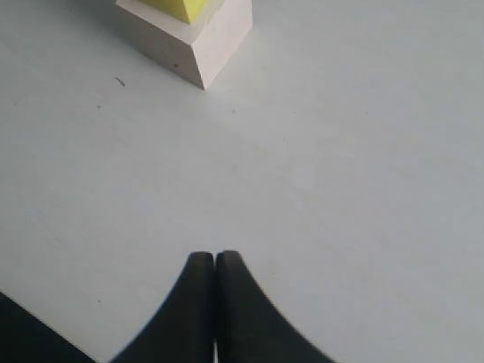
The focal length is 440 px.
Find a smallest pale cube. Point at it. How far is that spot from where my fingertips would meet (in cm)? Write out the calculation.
Where the fingertips would meet: pixel (215, 286), depth: about 12.0 cm
Smallest pale cube: pixel (196, 50), depth: about 34.8 cm
Ahead = object depth - fingertip depth = 34.8 - 12.0 = 22.8 cm
Right of the fingertips: about -1.2 cm
Down from the fingertips: about -12.2 cm
Straight-line distance = sqrt(ahead^2 + right^2 + down^2) = sqrt(22.8^2 + (-1.2)^2 + (-12.2)^2) = 25.9 cm
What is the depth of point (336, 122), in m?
0.388
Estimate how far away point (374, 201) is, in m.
0.364
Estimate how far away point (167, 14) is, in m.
0.347
